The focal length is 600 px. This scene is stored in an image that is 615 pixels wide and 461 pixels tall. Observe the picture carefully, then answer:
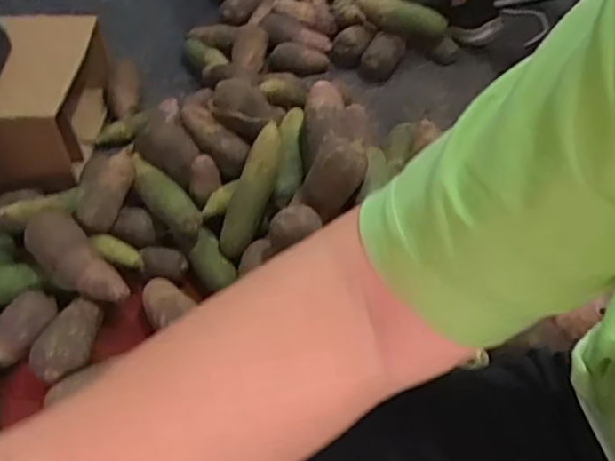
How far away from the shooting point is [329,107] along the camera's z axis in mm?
925

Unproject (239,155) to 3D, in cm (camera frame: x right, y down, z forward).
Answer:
(-11.5, -12.5, 100.2)

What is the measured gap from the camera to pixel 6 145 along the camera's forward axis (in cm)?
101.7

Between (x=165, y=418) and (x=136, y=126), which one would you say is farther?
(x=136, y=126)

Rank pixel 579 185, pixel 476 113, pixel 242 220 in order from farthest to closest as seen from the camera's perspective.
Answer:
pixel 242 220 → pixel 476 113 → pixel 579 185

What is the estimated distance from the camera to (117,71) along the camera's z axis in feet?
4.285

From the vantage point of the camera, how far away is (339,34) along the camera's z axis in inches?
51.89

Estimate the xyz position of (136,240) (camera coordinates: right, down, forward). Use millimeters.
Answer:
(-273, 16, 935)

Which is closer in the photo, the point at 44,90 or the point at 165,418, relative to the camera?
the point at 165,418

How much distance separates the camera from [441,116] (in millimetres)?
1228

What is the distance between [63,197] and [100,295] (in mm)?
184

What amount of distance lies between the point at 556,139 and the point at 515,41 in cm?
125.9

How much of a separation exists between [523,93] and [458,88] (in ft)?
3.570

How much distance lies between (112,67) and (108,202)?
49.8cm

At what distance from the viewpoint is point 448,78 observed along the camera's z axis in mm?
1300

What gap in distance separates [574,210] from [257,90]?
85.3cm

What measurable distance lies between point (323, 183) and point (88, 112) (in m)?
0.776

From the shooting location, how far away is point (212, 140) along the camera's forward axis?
0.990 meters

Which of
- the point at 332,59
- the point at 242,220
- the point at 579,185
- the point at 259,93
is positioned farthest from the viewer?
the point at 332,59

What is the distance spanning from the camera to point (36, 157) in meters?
1.064

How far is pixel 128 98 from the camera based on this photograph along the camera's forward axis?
137.5 cm

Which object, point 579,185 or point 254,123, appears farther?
point 254,123

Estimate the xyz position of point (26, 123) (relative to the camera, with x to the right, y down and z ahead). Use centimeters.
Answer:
(-46.7, -17.7, 97.3)
